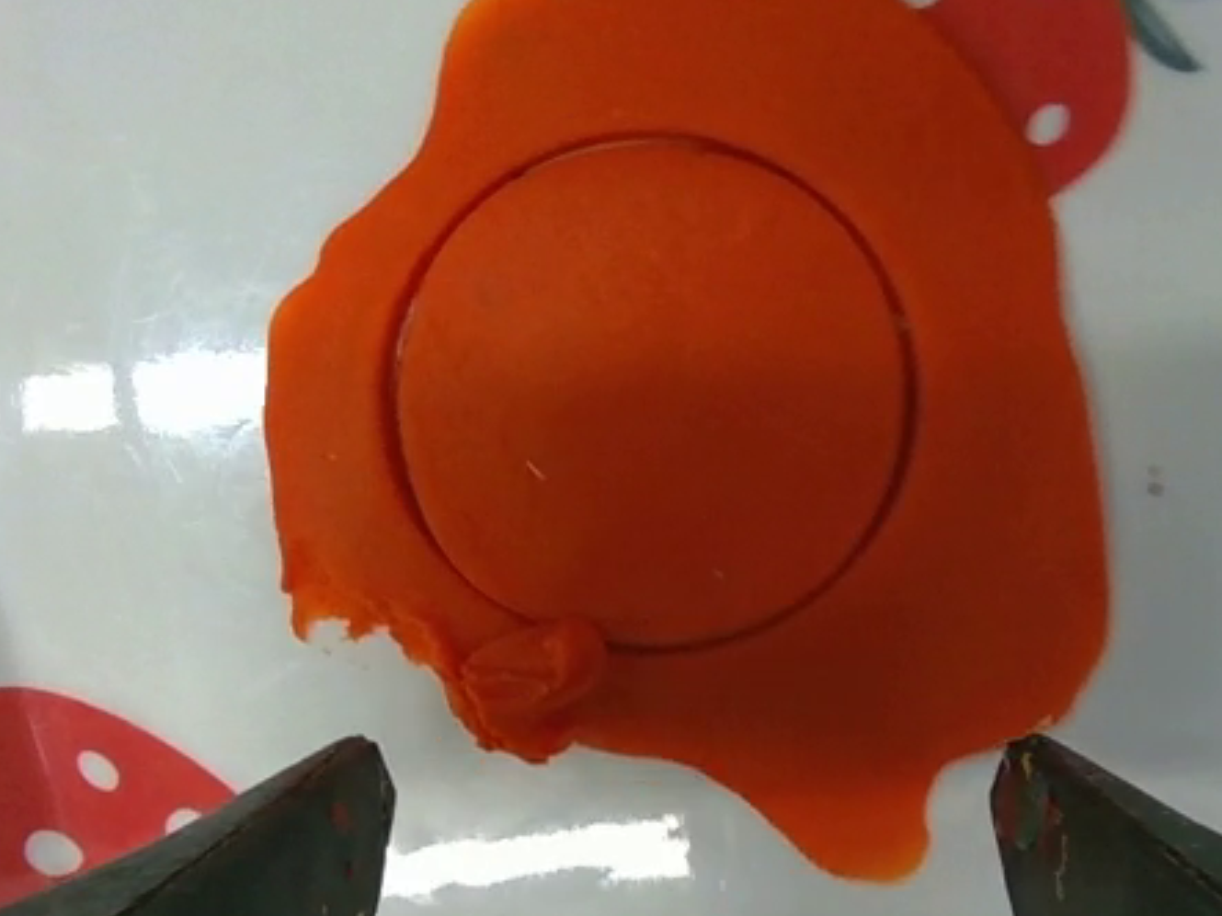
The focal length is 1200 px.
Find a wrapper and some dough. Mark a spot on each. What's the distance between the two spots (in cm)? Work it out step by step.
Wrapper: pixel (652, 398), depth ≈ 15.4 cm
Dough: pixel (1008, 578), depth ≈ 16.2 cm
Offset across the image ≈ 5.3 cm
Depth offset = 16.2 - 15.4 = 0.8 cm
Straight-line distance = √(offset across the image² + depth offset²) = √(5.3² + 0.8²) = 5.4 cm
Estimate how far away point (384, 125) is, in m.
0.14
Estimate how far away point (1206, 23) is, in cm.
14.4
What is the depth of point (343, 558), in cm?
16.0
